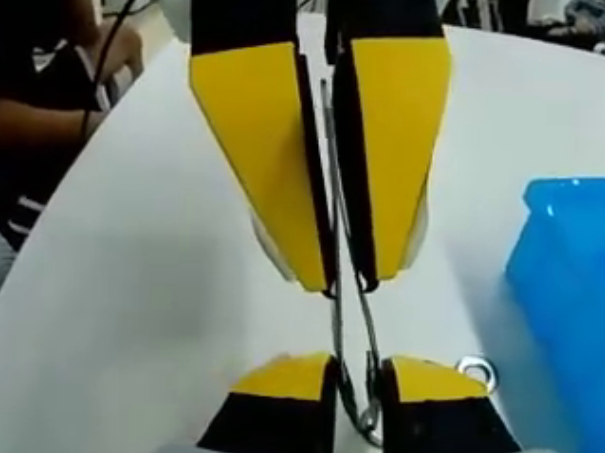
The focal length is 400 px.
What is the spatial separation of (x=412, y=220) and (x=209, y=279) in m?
0.13

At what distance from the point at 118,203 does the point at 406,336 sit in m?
0.17

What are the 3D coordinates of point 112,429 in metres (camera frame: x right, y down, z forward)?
(-0.074, 0.078, 0.127)

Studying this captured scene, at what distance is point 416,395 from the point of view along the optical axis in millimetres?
84

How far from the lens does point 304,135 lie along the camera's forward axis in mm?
70

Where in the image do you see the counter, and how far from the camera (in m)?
(135, 281), 0.180 m

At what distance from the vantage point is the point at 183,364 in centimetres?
15.1

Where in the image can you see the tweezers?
(338, 325)

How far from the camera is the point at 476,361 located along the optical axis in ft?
0.49

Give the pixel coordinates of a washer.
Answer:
(478,372)

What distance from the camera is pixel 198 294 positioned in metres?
0.18

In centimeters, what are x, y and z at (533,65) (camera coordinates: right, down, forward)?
(31.3, -21.7, 44.8)

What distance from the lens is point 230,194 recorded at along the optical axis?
9.03 inches

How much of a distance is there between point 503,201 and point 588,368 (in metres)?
0.14

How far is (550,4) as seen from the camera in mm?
3219

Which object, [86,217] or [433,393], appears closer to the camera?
[433,393]

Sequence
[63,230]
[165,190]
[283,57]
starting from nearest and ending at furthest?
[283,57] → [63,230] → [165,190]

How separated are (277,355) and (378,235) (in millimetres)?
102

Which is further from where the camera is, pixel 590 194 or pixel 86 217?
pixel 86 217

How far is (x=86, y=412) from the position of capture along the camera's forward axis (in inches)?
5.11
